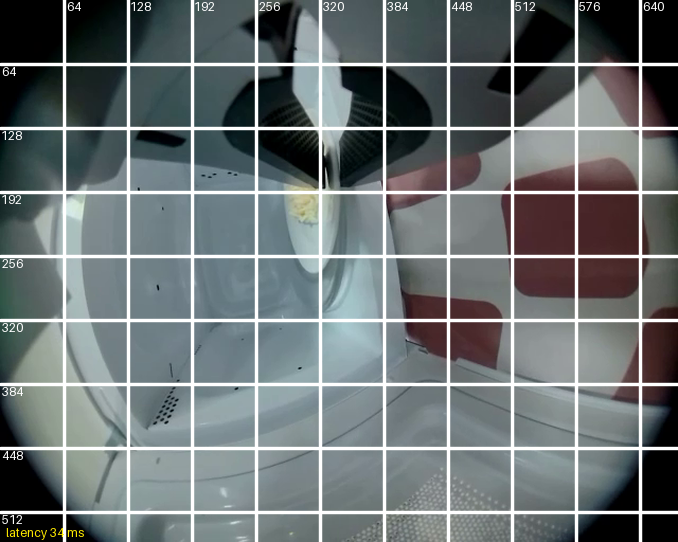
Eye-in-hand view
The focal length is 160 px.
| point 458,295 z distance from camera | 0.098 m |
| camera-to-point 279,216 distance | 0.324 m |
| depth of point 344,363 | 0.108 m |
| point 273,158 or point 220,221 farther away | Point 220,221 |
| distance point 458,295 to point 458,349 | 0.046 m |
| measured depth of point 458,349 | 0.100 m |
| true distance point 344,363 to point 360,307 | 0.045 m |
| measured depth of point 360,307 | 0.125 m |
